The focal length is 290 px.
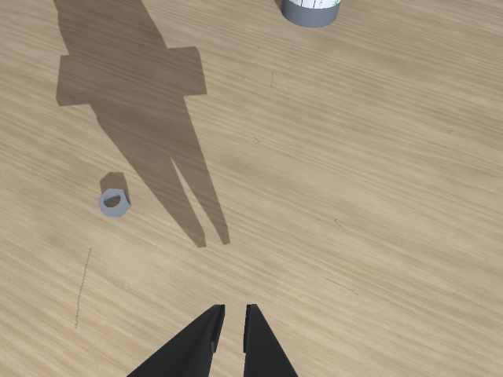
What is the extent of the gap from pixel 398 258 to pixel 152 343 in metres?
0.120

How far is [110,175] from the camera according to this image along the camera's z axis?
160 millimetres

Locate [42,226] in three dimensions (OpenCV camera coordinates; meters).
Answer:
(-0.105, 0.019, 0.144)

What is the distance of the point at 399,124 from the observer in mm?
186

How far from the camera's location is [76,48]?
21.1 centimetres

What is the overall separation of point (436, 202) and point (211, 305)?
13.1 cm

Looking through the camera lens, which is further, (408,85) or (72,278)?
(408,85)

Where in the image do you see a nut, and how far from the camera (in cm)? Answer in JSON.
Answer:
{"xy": [110, 198], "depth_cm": 14.9}

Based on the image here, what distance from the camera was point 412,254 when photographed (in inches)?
5.66

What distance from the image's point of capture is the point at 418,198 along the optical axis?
0.523 ft

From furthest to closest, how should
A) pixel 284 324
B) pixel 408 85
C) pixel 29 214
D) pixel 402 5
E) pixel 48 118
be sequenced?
pixel 402 5
pixel 408 85
pixel 48 118
pixel 29 214
pixel 284 324

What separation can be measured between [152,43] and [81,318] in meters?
0.189

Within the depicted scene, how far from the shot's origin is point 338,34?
230mm

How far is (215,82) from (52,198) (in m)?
0.122

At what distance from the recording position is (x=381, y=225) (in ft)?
0.495

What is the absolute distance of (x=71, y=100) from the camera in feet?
0.609

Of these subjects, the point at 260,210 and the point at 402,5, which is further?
the point at 402,5

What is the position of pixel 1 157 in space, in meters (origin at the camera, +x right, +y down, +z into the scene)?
(-0.141, -0.018, 0.163)
